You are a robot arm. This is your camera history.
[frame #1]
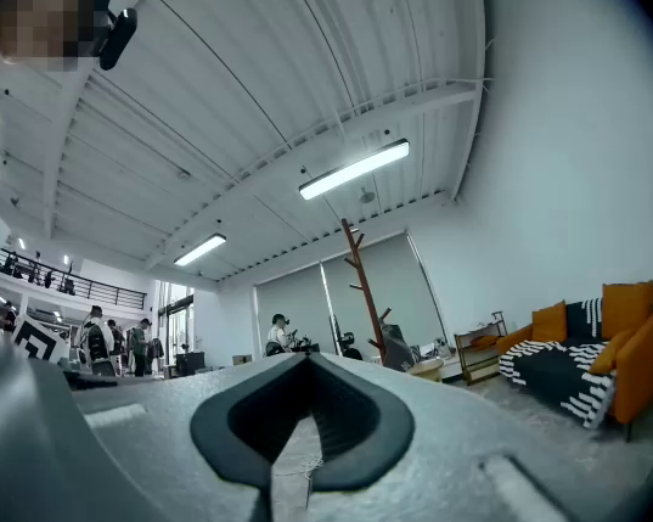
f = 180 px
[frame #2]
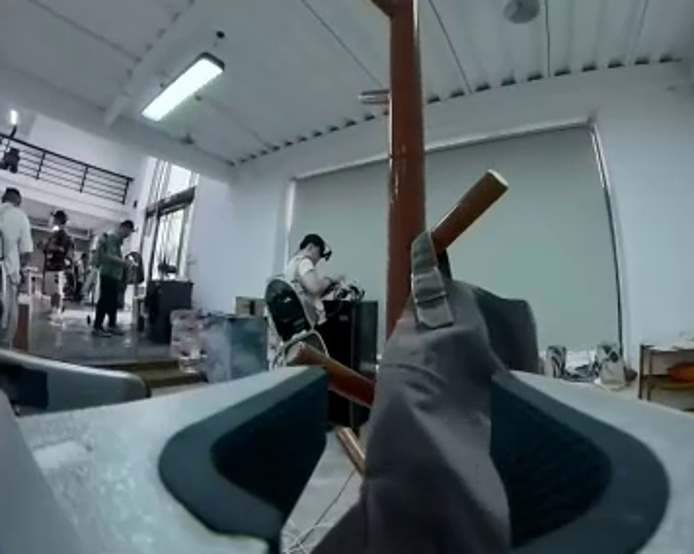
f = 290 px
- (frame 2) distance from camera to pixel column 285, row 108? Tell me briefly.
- 2.69 m or so.
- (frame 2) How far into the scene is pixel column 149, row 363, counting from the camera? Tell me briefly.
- Somewhere near 3.24 m.
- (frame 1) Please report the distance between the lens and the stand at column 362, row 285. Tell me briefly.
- Around 0.88 m.
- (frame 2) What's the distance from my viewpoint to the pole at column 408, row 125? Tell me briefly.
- Approximately 0.23 m.
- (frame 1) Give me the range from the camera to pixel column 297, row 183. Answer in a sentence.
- It's 2.14 m away.
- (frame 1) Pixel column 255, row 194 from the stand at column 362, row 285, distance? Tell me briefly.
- About 1.88 m apart.
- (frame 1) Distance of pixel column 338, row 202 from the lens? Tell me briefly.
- 2.65 m from the camera.
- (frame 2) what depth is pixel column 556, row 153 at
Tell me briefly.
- Maybe 1.93 m.
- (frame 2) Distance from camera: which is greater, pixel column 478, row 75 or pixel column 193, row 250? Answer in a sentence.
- That's pixel column 193, row 250.
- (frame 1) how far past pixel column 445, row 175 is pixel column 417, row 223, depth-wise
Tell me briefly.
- Approximately 0.49 m.
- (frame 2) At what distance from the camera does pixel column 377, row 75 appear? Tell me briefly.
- Close to 2.09 m.
